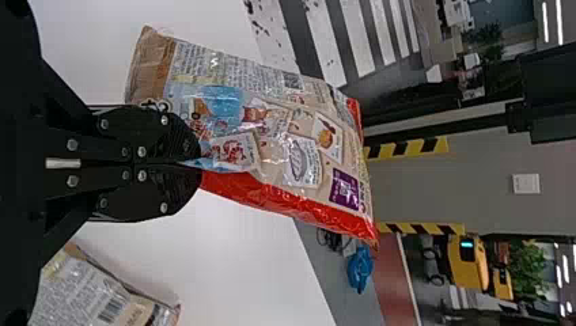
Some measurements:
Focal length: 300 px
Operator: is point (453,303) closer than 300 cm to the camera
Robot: No
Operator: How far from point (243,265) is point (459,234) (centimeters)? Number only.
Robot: 201
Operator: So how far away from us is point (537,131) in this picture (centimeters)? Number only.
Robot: 107
